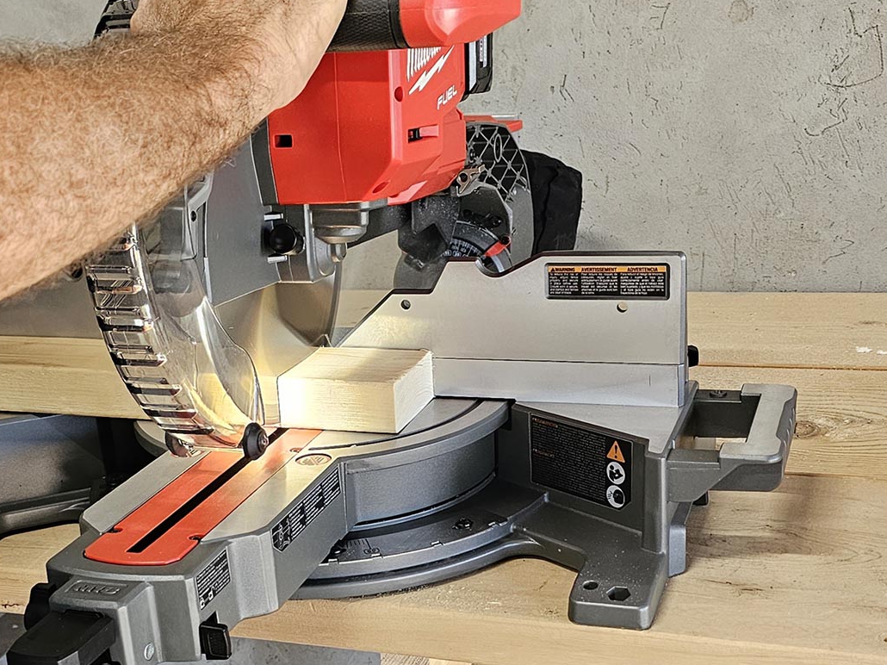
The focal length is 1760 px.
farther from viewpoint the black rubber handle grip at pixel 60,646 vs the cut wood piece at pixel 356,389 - the cut wood piece
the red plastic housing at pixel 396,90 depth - 1.24 metres
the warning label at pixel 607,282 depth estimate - 1.40 metres
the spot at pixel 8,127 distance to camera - 1.01 metres
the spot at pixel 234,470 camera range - 1.32 metres
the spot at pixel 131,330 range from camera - 1.17 metres
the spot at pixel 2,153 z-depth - 1.00 metres
